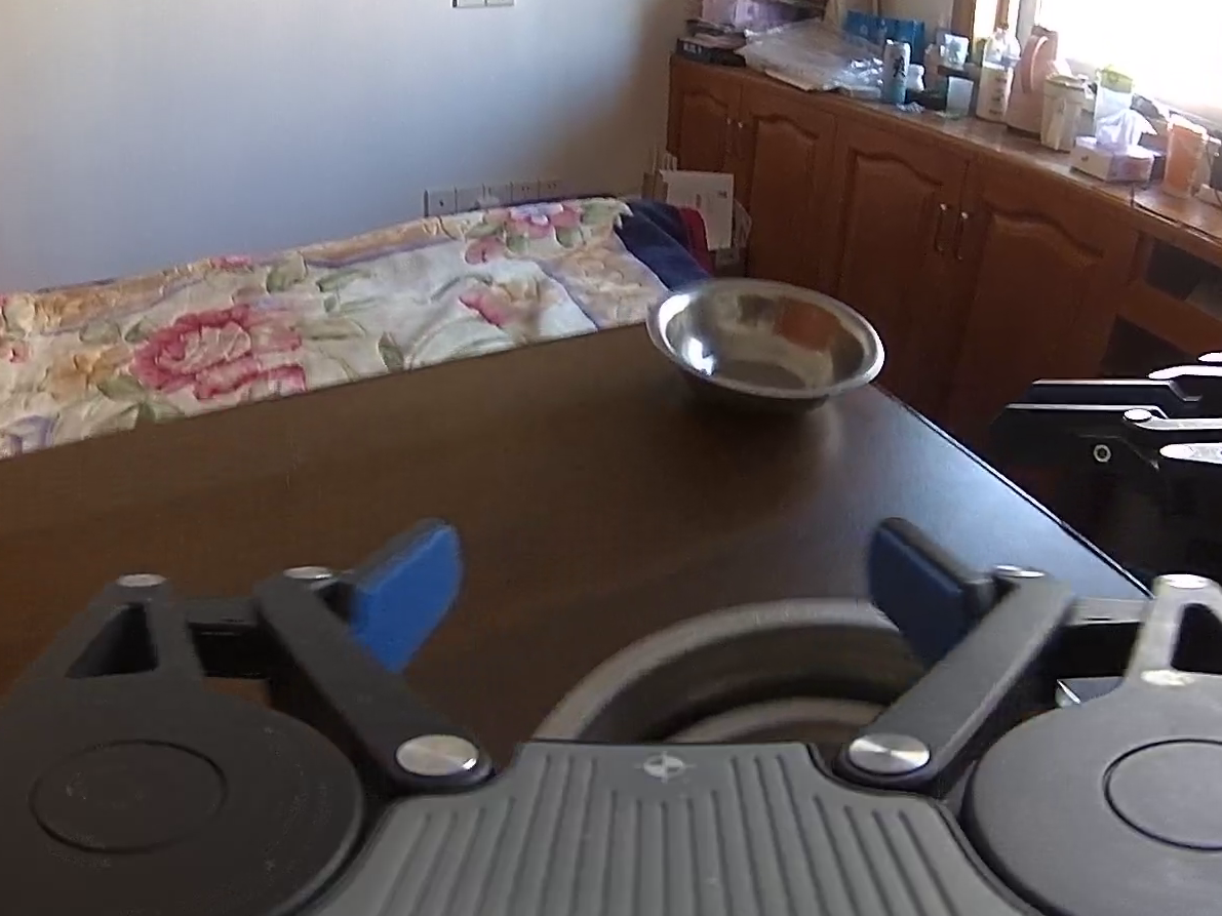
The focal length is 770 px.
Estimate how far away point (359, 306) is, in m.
1.11
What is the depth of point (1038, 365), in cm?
128.8
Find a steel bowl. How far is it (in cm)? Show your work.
Location: (754, 344)
Opposite edges: (649, 323), (881, 365)
Size in the image = sqrt((881 - 649)^2 + (365 - 323)^2) = 236 px
Actual size: about 13.2 cm
Depth = focal length * actual size / size in the image = 770 * 13.2 / 236 = 43.1 cm
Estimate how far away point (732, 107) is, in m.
2.01
